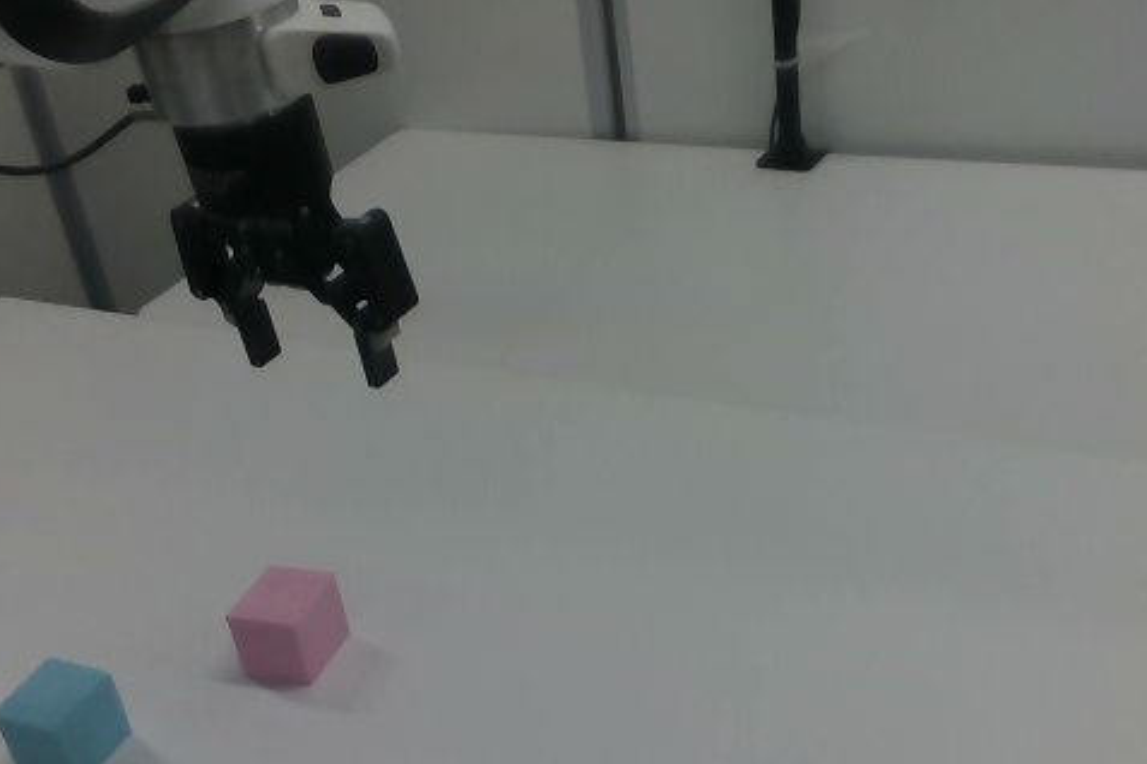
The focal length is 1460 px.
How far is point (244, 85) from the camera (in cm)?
72.8
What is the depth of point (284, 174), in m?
0.76
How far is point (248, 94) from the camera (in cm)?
73.2
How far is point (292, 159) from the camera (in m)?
0.76
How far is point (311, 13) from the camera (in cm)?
74.8
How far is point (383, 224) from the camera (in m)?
0.78
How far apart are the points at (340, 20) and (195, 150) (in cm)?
10.1
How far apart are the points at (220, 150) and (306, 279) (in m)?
0.09
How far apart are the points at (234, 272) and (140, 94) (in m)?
0.12
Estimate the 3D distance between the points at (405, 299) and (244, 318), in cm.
11.8
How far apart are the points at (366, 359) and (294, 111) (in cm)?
14.1
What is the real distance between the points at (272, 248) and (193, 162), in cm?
6.2
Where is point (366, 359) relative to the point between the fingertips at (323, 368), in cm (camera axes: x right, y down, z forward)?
3.2, -0.3, -4.2
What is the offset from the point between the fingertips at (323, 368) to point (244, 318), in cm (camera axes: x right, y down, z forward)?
-4.7, -3.0, -0.2
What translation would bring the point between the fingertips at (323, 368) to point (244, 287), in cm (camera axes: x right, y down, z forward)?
-4.1, -4.5, -2.6
